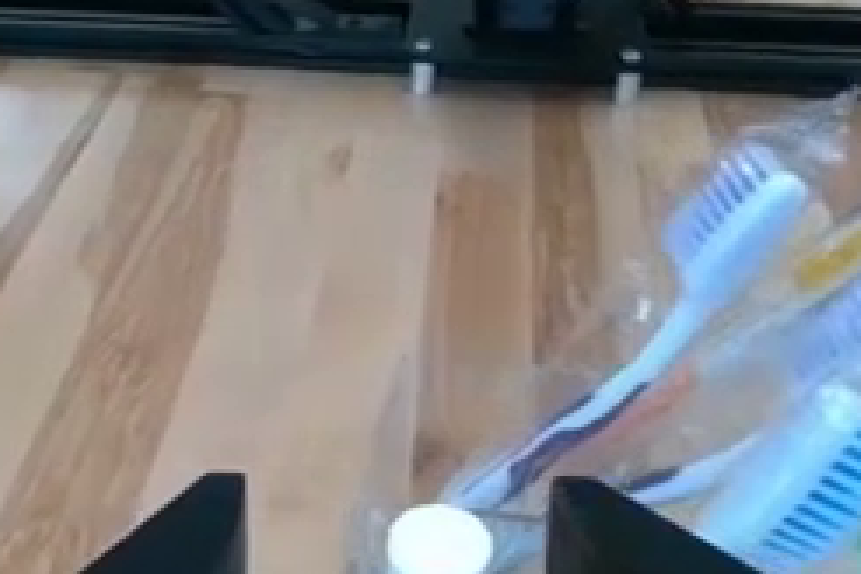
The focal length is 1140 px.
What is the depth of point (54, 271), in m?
0.480
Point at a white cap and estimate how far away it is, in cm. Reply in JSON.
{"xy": [442, 537], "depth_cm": 24.4}
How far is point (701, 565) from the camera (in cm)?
8.3
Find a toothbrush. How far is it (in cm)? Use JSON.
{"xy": [729, 229], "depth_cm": 20.8}
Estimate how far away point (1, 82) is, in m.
0.615
